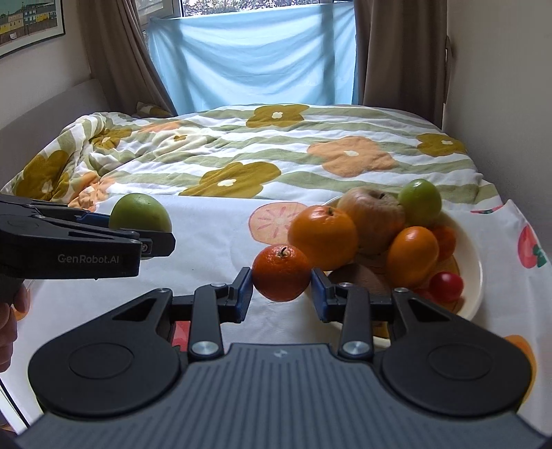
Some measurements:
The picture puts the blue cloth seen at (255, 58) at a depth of 52.6 inches.
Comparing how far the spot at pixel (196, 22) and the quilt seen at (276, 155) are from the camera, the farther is the spot at pixel (196, 22).
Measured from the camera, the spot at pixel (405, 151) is 32.3 inches away.
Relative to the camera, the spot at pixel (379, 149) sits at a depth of 33.2 inches.
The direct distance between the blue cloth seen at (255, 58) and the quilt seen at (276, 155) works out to 35.7 inches.
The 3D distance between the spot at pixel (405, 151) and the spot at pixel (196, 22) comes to 55.1 inches.
